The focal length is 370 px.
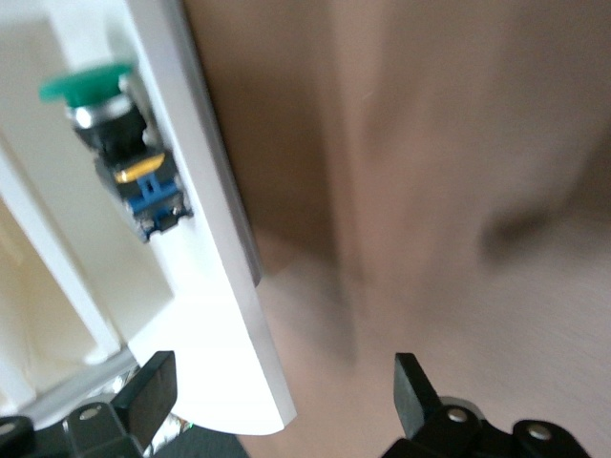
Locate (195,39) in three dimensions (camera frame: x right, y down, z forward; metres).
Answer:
(-0.087, -0.149, 0.283)

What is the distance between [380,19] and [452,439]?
0.151m

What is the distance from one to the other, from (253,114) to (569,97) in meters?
0.198

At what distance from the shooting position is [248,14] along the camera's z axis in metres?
0.217

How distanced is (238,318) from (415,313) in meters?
0.107

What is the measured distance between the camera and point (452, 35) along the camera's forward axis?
0.130m

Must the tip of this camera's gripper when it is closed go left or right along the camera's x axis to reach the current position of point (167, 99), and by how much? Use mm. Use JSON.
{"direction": "left", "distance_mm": 60}

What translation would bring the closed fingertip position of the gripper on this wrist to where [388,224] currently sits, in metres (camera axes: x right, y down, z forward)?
(0.054, -0.067, 0.037)

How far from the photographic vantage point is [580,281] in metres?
0.132

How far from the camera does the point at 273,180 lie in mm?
282

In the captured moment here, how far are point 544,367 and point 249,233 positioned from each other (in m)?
0.266

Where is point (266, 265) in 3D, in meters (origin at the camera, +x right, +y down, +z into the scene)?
(-0.042, 0.033, 0.370)

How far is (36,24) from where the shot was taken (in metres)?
0.249

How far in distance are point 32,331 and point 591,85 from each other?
0.433 meters

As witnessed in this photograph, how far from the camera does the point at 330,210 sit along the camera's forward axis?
23.8cm

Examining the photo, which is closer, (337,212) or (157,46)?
(157,46)

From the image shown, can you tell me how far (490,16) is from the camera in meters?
0.118

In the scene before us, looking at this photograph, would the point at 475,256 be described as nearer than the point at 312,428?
Yes

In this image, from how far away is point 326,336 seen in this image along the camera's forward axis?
33.0cm

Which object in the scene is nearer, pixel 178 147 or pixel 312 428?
pixel 178 147

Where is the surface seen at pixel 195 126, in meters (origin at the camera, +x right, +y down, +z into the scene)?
(-0.061, -0.057, 0.197)

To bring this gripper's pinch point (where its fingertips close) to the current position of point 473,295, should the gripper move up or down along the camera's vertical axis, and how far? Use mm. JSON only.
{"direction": "up", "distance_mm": 33}

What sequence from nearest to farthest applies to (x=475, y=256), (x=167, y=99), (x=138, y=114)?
(x=475, y=256) → (x=167, y=99) → (x=138, y=114)

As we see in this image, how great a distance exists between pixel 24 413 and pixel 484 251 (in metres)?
0.344

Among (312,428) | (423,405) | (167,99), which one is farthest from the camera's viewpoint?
(312,428)

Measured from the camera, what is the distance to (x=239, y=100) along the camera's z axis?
0.271 m

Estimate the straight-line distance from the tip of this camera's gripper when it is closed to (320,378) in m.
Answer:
0.247
